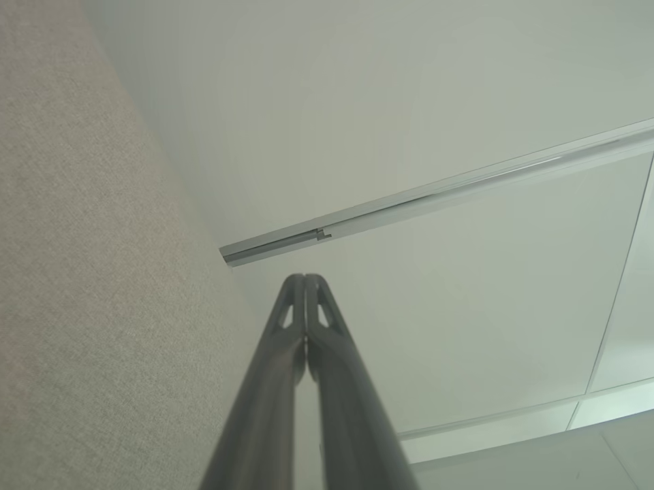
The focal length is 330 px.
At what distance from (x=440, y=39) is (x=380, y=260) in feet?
1.528

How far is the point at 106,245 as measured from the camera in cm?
21.8

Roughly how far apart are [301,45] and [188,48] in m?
0.184

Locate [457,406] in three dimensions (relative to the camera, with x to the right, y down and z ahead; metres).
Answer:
(0.474, 0.590, 1.213)

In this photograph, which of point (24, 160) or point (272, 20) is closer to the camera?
point (24, 160)

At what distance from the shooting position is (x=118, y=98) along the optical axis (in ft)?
0.992

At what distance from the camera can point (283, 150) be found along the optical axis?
654mm

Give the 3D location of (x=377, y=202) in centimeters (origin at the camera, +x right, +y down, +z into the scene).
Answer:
(10.8, -9.3, 74.8)

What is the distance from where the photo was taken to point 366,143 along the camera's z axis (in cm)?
66.7

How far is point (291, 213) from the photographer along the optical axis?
0.733 meters

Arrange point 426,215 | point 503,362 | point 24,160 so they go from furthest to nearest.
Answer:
point 503,362 > point 426,215 > point 24,160

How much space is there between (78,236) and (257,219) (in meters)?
0.534

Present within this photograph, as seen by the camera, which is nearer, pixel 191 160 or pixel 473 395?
pixel 191 160

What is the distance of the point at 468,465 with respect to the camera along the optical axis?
4.109 ft

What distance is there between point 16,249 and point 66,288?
0.105 feet

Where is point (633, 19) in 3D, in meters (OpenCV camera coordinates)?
(0.524, -0.387, 0.580)

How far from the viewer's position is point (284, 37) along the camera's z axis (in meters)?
0.550

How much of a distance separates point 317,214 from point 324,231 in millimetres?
51

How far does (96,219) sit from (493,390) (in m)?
1.323

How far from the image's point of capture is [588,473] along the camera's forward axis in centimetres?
113.8

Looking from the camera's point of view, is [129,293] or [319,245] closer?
[129,293]

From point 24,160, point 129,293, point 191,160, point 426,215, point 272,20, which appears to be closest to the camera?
point 24,160

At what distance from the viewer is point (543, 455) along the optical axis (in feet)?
4.052
